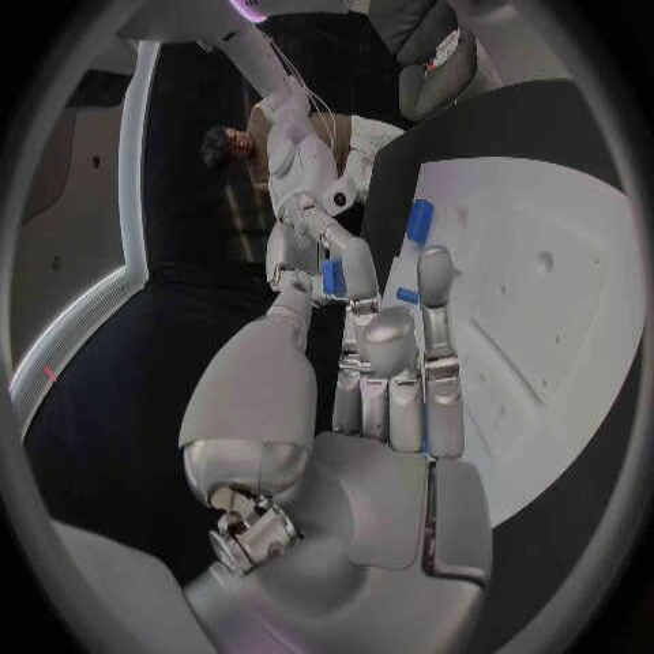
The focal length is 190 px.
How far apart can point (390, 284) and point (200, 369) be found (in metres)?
0.954

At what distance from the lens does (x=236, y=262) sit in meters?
1.313

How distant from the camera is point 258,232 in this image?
1.214 m

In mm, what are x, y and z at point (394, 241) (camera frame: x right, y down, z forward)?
(148, -154, 389)

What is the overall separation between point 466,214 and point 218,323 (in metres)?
1.303

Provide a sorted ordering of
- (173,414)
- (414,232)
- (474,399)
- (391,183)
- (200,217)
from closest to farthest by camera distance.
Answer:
(474,399) → (414,232) → (391,183) → (173,414) → (200,217)

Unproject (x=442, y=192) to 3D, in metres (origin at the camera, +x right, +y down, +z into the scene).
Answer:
(0.176, -0.167, 0.228)

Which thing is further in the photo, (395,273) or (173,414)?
(173,414)

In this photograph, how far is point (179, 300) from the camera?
1162 mm

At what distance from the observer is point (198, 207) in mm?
1062

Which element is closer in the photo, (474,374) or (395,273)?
(474,374)

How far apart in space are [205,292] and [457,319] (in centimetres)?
163.9

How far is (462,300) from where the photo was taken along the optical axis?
0.194m

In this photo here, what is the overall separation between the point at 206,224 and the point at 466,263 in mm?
1558

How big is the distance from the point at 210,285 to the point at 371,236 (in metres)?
1.430

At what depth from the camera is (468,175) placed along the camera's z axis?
175mm

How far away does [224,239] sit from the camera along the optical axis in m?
1.211

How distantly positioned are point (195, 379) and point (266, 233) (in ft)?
2.966

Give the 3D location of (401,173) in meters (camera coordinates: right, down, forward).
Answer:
(0.171, -0.292, 0.365)

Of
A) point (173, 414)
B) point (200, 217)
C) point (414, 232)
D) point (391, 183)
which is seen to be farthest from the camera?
point (200, 217)

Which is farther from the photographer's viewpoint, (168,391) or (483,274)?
(168,391)

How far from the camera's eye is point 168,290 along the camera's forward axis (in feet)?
3.948

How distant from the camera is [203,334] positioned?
39.31 inches
